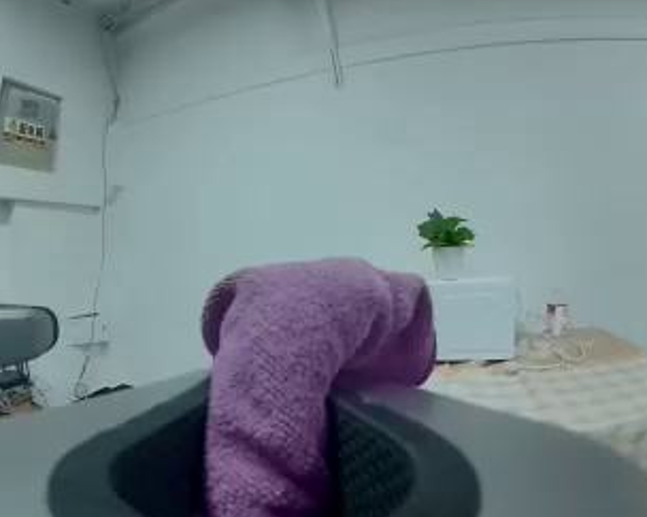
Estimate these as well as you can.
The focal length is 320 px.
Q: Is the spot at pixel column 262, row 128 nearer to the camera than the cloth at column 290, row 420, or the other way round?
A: The cloth at column 290, row 420
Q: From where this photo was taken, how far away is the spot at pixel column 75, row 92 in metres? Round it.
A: 1.7 meters
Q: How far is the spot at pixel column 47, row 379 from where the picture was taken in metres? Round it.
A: 1.6 meters
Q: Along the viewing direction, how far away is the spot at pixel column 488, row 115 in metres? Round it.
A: 1.5 meters
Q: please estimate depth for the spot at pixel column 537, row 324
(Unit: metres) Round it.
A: 1.2 meters
